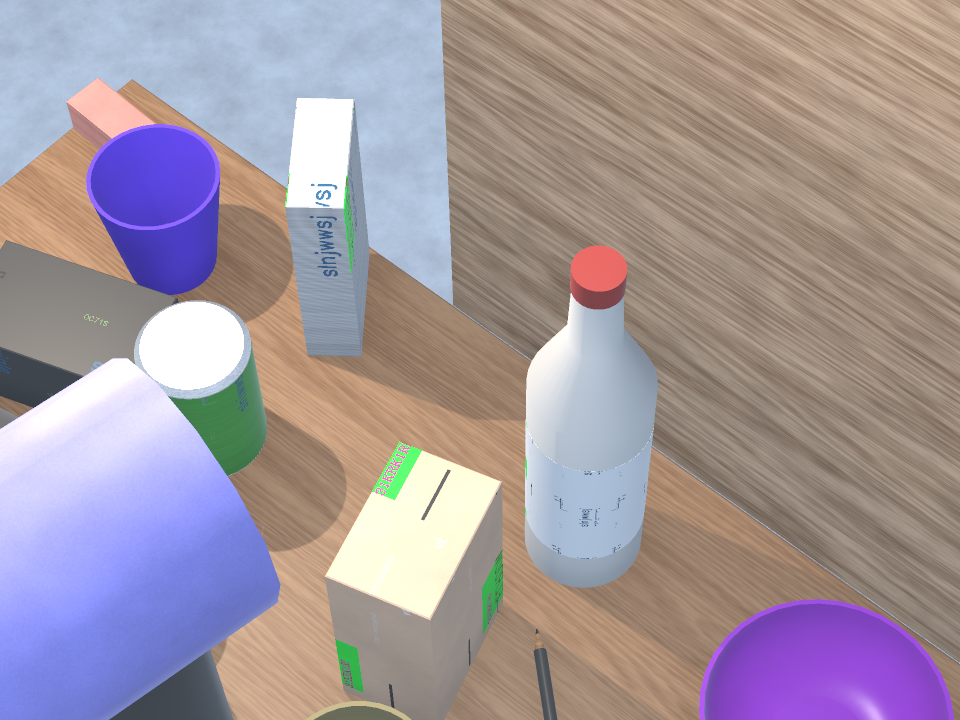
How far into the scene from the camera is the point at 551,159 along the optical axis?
1.971 m

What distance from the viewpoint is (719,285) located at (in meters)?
1.918

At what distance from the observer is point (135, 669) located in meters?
0.728

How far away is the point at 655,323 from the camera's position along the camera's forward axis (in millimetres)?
2046

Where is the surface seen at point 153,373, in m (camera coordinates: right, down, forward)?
(-0.204, 0.008, 1.308)

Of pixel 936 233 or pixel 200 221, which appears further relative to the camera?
pixel 936 233

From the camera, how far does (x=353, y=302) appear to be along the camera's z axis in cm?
138.7

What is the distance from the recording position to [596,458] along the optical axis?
1.207 metres

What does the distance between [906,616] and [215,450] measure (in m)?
0.973

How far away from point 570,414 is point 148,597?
497mm

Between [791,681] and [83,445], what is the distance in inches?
27.15

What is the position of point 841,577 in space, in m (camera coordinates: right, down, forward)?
(0.369, 0.222, 2.138)

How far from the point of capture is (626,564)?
1343mm

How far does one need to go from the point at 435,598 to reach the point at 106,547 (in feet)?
1.556

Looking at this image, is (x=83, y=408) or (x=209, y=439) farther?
(x=209, y=439)

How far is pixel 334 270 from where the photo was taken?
4.453 ft

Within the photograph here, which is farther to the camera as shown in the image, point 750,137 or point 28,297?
point 750,137
